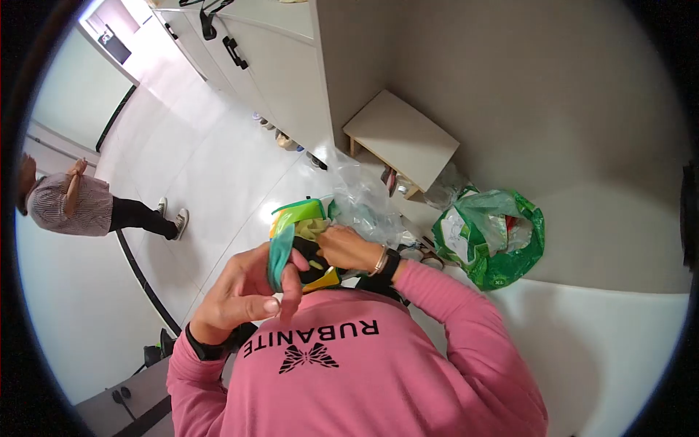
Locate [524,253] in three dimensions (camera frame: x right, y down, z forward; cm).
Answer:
(50.9, 10.8, 54.3)

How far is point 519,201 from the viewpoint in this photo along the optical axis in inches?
18.74

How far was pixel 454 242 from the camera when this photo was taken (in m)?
0.766

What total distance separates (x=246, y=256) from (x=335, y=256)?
204 mm

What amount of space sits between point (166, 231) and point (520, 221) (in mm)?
2089

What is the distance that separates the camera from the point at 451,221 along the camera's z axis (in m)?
0.778

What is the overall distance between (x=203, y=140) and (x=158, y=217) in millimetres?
715

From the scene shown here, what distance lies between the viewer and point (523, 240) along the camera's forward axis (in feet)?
1.982

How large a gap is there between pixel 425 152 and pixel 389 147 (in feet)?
0.380

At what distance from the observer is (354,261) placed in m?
0.357

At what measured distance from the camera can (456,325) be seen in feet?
0.933

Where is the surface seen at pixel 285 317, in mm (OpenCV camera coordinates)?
(-72, 99, 199)

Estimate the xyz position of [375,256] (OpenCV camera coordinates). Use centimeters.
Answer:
(2.8, 6.1, 35.4)

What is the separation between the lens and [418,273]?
341 millimetres

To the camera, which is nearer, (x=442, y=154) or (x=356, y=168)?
(x=442, y=154)

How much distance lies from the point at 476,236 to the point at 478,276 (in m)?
0.133

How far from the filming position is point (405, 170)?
680 millimetres

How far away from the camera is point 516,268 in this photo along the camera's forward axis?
1.691ft

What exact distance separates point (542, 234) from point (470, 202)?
9.31 inches
